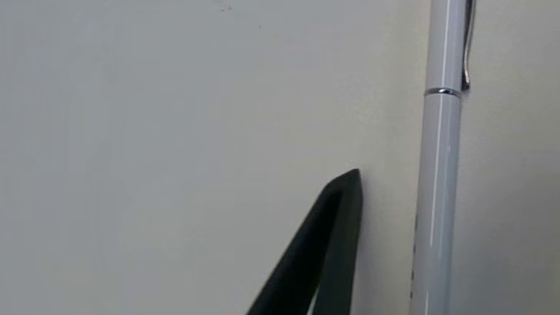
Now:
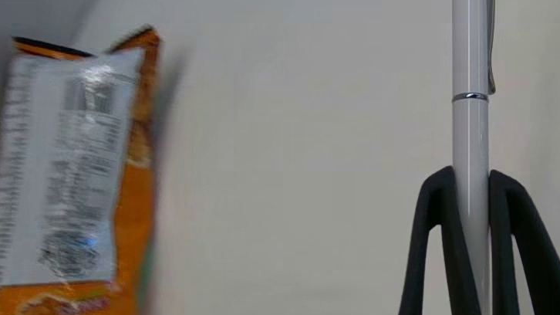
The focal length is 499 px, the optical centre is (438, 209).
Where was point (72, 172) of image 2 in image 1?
out of view
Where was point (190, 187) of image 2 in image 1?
out of view
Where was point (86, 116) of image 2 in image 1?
out of view
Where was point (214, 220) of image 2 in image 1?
out of view
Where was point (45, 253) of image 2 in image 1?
out of view
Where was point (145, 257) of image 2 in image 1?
out of view
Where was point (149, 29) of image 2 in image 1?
out of view
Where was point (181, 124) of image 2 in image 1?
out of view
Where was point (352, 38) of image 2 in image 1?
[86, 204]
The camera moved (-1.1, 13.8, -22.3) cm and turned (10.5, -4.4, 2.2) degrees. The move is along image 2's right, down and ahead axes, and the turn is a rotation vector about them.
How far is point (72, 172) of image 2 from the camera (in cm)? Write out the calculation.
Match in image 1: out of view, so can't triangulate
Depth by eye: about 27.6 cm
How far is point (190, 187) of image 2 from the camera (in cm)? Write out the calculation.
Match in image 1: out of view, so can't triangulate
Depth by eye: about 31.9 cm
